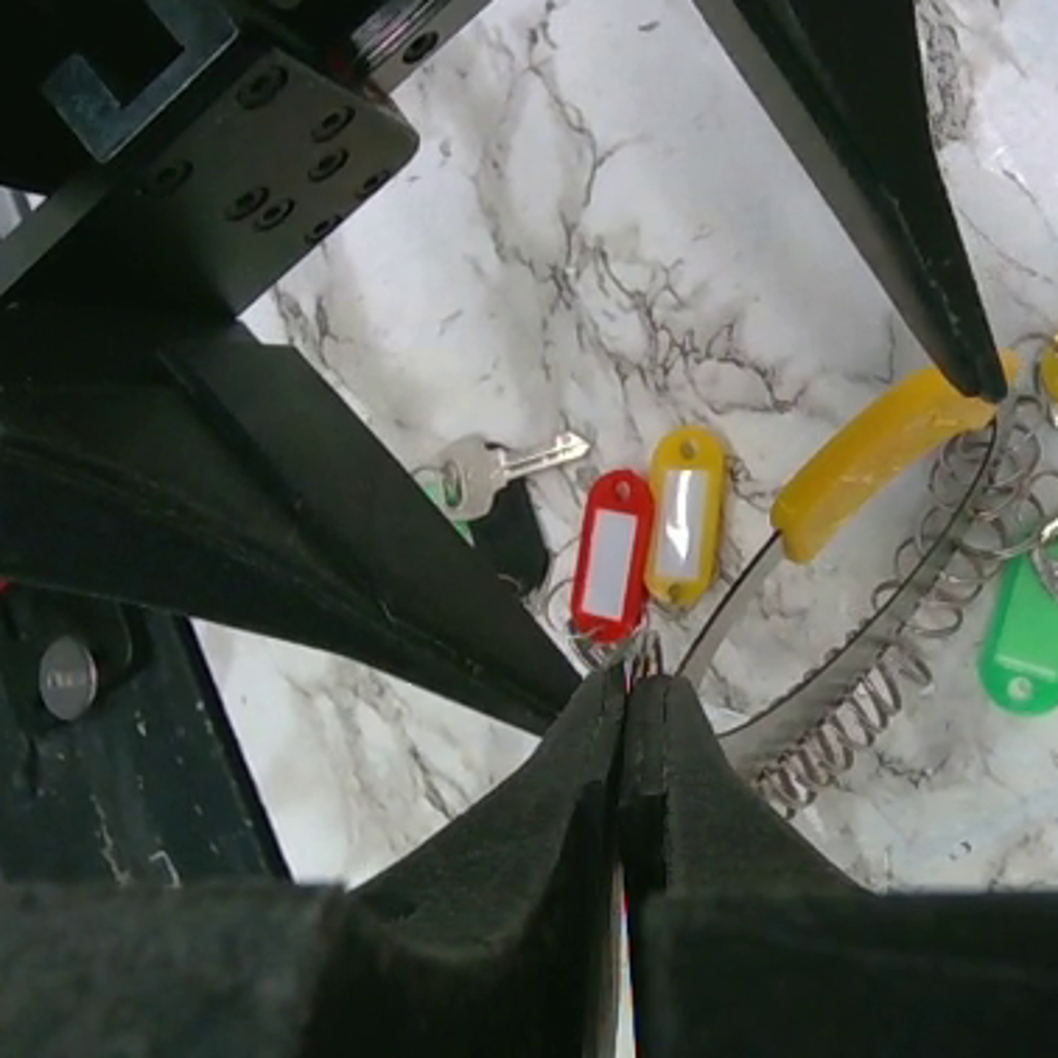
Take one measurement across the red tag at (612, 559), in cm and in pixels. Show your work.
Actual span ≈ 4.9 cm
Endpoints: (605, 645), (620, 472)
Apparent span = sqrt((620 - 605)^2 + (645 - 472)^2) = 174 px
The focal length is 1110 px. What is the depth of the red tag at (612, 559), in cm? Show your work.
Distance from the camera = focal length * actual span / apparent span = 1110 * 4.9 / 174 = 31.3 cm
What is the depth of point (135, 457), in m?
0.113
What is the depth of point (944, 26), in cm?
28.0
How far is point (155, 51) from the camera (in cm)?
12.1
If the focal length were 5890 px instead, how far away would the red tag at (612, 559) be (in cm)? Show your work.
Distance from the camera = focal length * actual span / apparent span = 5890 * 4.9 / 174 = 165.9 cm
